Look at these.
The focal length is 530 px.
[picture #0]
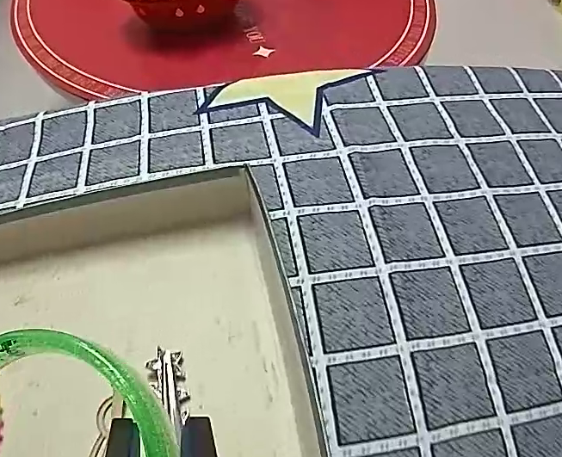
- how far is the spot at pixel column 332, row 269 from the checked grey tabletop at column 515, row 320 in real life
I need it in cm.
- The 3D distance between the checked grey tabletop at column 515, row 320 and the spot at pixel column 332, row 269 comes to 9.6 cm.
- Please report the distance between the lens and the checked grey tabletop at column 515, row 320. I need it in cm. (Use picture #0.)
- Seen from the camera, the checked grey tabletop at column 515, row 320 lies at a depth of 24.1 cm.
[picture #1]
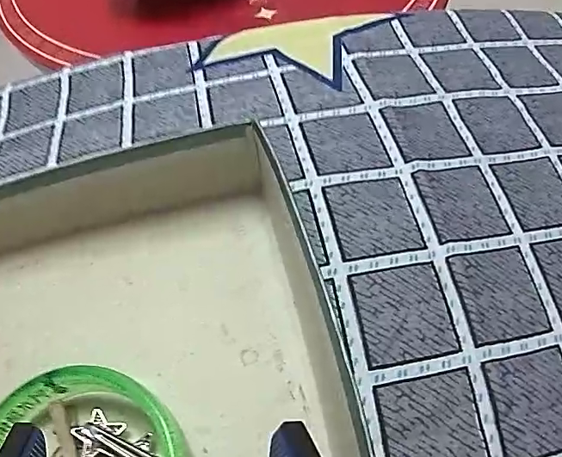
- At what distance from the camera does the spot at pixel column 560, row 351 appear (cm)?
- In this image, the depth of the spot at pixel column 560, row 351 is roughly 16.8 cm.
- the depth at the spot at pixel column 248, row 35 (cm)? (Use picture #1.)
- The range from the camera to the spot at pixel column 248, row 35 is 29.8 cm.
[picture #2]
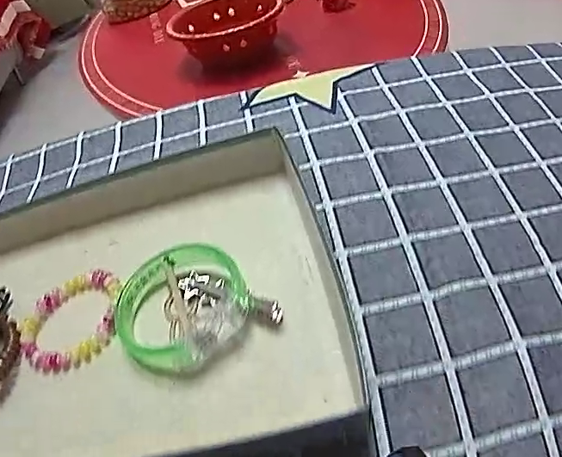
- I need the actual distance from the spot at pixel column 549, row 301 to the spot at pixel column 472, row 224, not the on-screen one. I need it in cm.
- The distance from the spot at pixel column 549, row 301 to the spot at pixel column 472, row 224 is 6.9 cm.
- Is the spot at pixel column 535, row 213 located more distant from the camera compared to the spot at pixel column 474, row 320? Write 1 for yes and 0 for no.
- 1
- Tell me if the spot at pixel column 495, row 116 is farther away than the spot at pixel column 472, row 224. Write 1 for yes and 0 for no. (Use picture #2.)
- 1
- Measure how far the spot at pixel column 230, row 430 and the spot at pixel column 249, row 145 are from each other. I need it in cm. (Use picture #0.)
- Going straight from the spot at pixel column 230, row 430 to the spot at pixel column 249, row 145 covers 17.7 cm.
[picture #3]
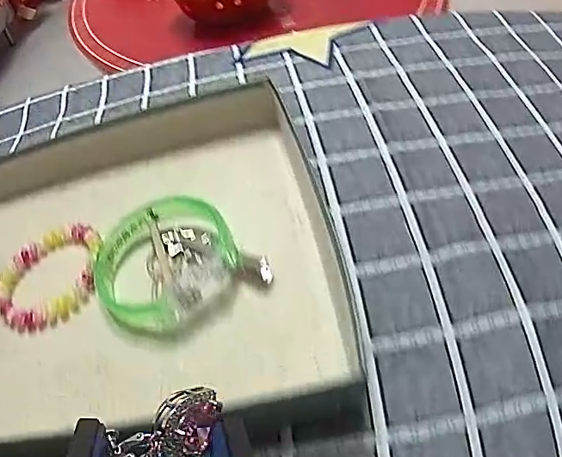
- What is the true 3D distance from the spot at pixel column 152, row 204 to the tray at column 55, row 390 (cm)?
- Between the spot at pixel column 152, row 204 and the tray at column 55, row 390, the distance is 11.9 cm.
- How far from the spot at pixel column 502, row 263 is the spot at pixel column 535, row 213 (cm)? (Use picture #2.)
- The distance from the spot at pixel column 535, row 213 to the spot at pixel column 502, row 263 is 5.0 cm.
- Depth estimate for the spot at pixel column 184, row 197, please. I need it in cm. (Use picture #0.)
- The range from the camera to the spot at pixel column 184, row 197 is 26.2 cm.
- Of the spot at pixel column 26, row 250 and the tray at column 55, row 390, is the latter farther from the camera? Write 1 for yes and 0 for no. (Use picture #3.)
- 0
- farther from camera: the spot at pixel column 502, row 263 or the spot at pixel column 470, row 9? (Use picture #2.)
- Of the spot at pixel column 502, row 263 and the spot at pixel column 470, row 9, the more remote from the camera is the spot at pixel column 470, row 9.
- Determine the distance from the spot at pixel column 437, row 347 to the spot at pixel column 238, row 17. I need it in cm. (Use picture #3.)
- Between the spot at pixel column 437, row 347 and the spot at pixel column 238, row 17, the distance is 61.8 cm.
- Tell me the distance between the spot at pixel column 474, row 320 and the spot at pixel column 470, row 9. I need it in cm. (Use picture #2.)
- A string stretched from the spot at pixel column 474, row 320 to the spot at pixel column 470, row 9 would measure 187.2 cm.
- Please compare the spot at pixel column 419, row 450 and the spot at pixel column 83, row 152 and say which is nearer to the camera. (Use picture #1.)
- Comparing the spot at pixel column 419, row 450 with the spot at pixel column 83, row 152, the nearer to the camera is the spot at pixel column 419, row 450.
